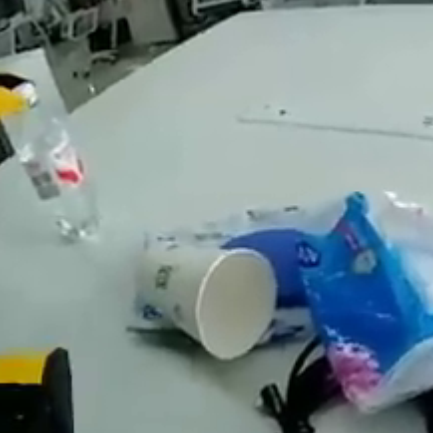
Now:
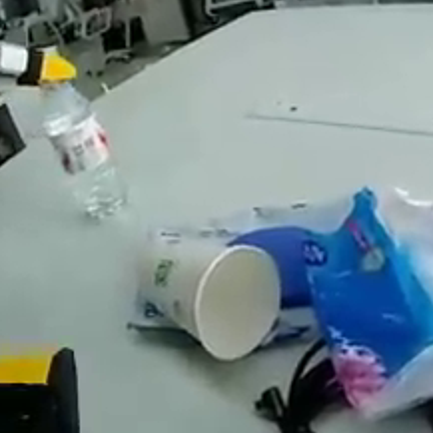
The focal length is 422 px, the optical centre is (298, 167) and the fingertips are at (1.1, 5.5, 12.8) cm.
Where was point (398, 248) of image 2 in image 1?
[389, 250]
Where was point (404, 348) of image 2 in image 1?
[396, 344]
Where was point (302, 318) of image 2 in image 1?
[297, 317]
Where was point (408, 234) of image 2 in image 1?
[400, 239]
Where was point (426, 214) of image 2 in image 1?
[416, 218]
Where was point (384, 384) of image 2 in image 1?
[378, 379]
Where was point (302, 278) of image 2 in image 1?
[297, 279]
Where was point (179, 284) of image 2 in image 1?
[179, 288]
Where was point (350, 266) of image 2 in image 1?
[342, 267]
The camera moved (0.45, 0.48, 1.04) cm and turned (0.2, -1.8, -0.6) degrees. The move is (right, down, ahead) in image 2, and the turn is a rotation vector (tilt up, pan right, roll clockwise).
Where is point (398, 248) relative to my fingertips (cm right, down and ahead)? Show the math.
Same point in image 1: (389, 250)
Lens distortion: small
Corrected for the turn = (389, 250) rotated by (-0.2, 1.8, 0.6) degrees = (402, 253)
Parallax in y = 253 - 248 = 5 px, too small to triangulate
Depth by eye ≈ 21.3 cm
Right of the camera ≈ 5.2 cm
Down from the camera ≈ 4.2 cm
From the fingertips = (right, down, depth) - fingertips = (5.2, 4.2, 21.3) - (1.1, 5.5, 12.8) = (4.1, -1.3, 8.5) cm
Would the fingertips close on that exact spot? no
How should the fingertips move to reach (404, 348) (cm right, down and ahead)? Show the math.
Same point in image 1: (396, 344)
Lens distortion: too large to triangulate
Depth by eye ≈ 18.1 cm
Right of the camera ≈ 5.0 cm
Down from the camera ≈ 8.5 cm
From the fingertips = (right, down, depth) - fingertips = (5.0, 8.5, 18.1) - (1.1, 5.5, 12.8) = (3.9, 3.0, 5.3) cm
Would the fingertips close on that exact spot? no
